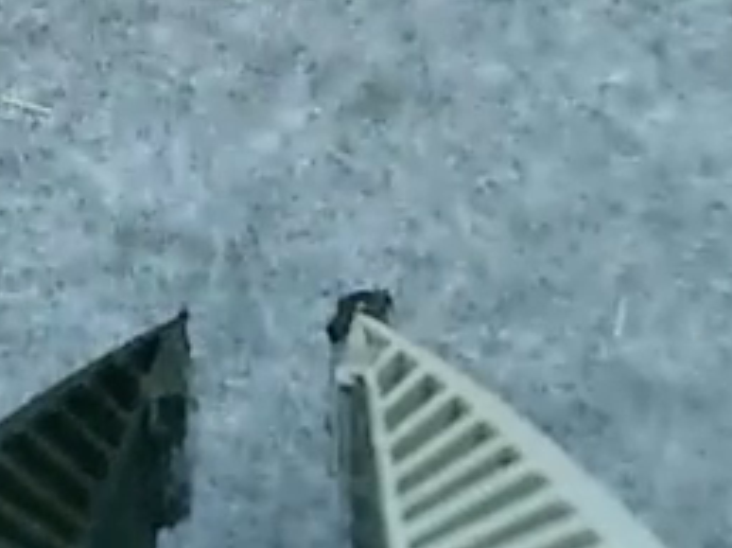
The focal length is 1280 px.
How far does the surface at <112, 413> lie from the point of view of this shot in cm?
11.8 cm.
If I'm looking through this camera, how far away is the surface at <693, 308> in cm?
12.9 cm.
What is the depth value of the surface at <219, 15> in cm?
13.6 cm.
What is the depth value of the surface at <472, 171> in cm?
13.2 cm.
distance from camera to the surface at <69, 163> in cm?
14.0 cm.
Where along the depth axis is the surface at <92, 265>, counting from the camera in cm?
14.0 cm.
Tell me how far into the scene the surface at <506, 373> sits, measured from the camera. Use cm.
13.4 cm.
